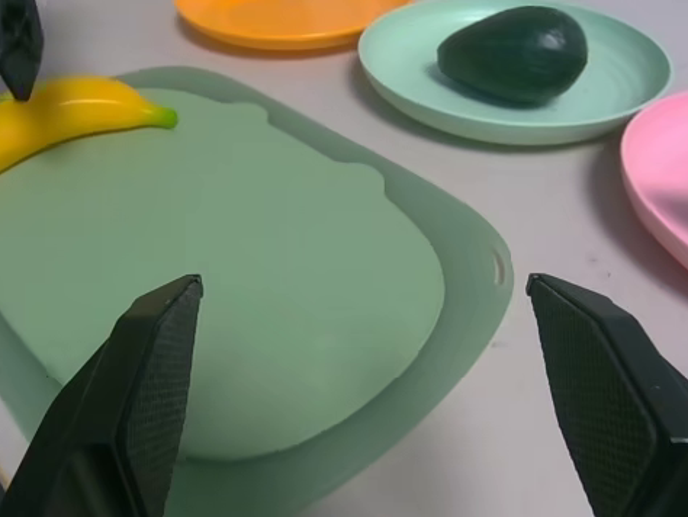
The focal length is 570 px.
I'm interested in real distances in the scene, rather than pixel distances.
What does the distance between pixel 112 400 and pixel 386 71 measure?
1.094 ft

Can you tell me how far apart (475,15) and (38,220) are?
0.347 metres

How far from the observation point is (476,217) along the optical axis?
0.938 ft

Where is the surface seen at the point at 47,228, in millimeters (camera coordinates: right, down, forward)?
(-148, -15, 277)

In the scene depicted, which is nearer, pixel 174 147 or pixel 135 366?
pixel 135 366

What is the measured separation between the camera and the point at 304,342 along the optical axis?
8.99 inches

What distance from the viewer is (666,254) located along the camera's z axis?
0.874 ft

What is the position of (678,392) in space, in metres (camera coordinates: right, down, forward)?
(0.049, 0.020, 0.086)

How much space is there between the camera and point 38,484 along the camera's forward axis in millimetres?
71

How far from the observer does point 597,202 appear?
295mm

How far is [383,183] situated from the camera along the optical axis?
306 millimetres

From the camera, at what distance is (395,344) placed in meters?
0.228

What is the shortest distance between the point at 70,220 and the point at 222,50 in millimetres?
208

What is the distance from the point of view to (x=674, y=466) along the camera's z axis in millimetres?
79

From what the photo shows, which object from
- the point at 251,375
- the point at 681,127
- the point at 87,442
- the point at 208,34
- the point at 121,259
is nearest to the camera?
the point at 87,442

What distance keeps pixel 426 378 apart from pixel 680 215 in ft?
0.511

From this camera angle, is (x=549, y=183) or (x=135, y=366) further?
(x=549, y=183)

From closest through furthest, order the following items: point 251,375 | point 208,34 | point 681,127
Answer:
1. point 251,375
2. point 681,127
3. point 208,34

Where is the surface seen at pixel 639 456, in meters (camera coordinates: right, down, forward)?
(0.043, 0.029, 0.084)

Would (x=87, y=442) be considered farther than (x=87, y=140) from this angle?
No

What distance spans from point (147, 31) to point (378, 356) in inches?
14.38

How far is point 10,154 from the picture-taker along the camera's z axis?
30.8 centimetres

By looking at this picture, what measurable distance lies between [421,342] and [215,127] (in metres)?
0.197
